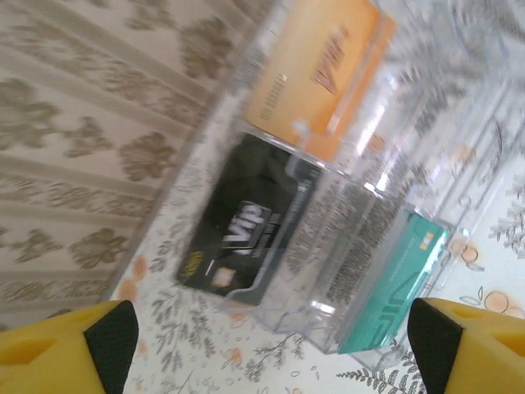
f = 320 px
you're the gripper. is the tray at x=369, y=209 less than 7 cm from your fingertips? no
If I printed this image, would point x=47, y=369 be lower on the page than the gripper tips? yes
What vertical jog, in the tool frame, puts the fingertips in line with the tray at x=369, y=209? 4.0 cm down
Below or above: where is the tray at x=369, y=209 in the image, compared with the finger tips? above
